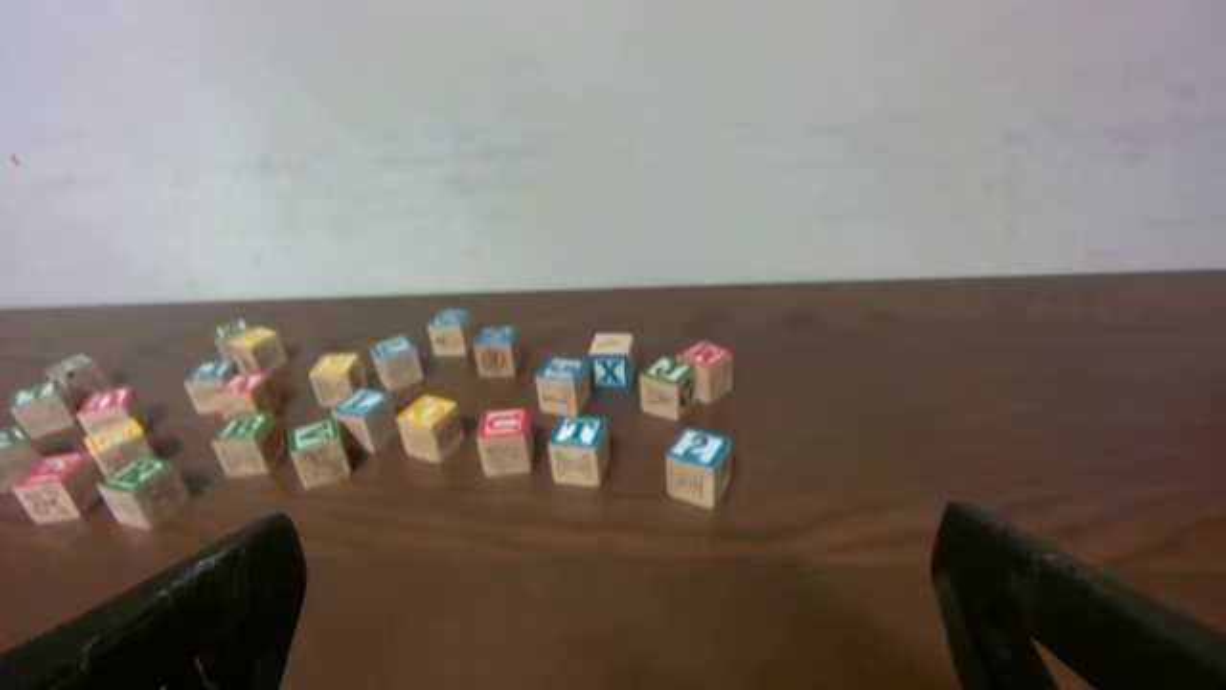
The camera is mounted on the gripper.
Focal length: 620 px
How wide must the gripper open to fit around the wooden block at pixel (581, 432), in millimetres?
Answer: roughly 34 millimetres
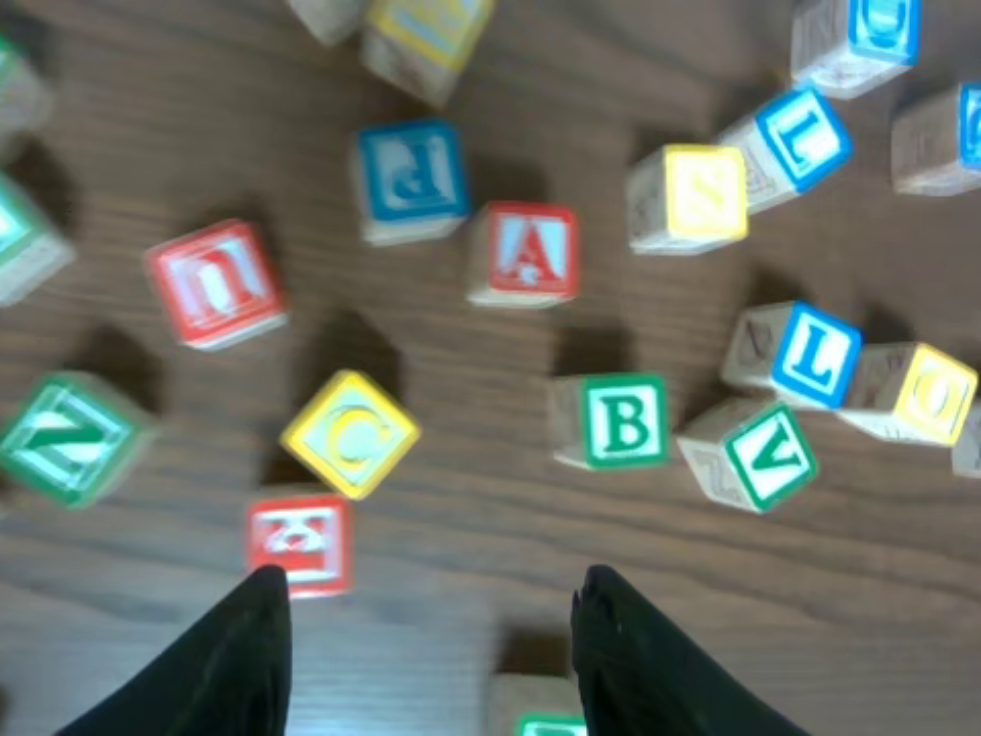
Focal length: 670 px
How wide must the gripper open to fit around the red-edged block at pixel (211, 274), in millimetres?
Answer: roughly 32 millimetres
